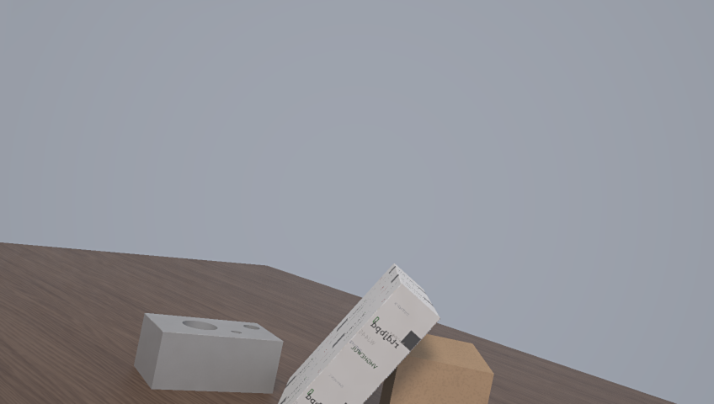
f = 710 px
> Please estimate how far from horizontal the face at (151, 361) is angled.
Around 90 degrees.
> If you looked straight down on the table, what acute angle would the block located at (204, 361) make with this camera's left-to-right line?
Around 31 degrees.
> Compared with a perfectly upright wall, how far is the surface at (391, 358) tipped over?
Around 0 degrees.
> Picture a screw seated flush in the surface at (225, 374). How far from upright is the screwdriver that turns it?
Around 90 degrees.
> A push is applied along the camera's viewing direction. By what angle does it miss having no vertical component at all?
Around 0 degrees.
